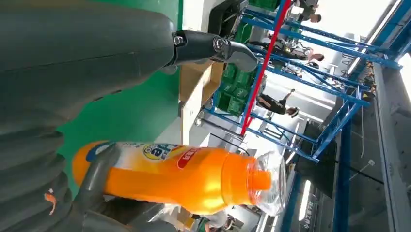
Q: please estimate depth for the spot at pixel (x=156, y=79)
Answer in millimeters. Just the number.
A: 734
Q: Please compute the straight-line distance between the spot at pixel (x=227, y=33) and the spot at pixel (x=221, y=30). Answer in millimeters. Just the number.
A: 44
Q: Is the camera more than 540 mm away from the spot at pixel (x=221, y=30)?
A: Yes.
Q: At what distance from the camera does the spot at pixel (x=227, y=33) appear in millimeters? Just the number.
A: 957
